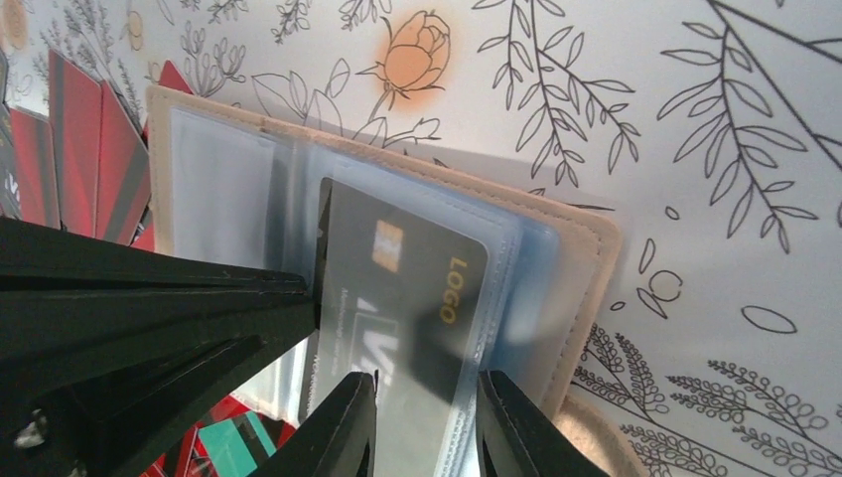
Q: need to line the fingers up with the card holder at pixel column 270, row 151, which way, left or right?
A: left
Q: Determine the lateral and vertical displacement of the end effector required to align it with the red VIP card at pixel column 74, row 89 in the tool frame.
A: left by 165mm, up by 52mm
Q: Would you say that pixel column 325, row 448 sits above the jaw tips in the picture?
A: no
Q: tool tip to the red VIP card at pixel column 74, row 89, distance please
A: approximately 216mm
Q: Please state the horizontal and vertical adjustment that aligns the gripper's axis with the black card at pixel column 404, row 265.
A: left by 7mm, up by 23mm
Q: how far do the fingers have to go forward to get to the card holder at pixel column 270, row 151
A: approximately 47mm
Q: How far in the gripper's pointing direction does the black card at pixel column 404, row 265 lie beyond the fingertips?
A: approximately 18mm
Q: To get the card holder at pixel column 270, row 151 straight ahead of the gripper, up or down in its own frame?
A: up
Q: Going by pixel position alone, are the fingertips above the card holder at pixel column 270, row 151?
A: no
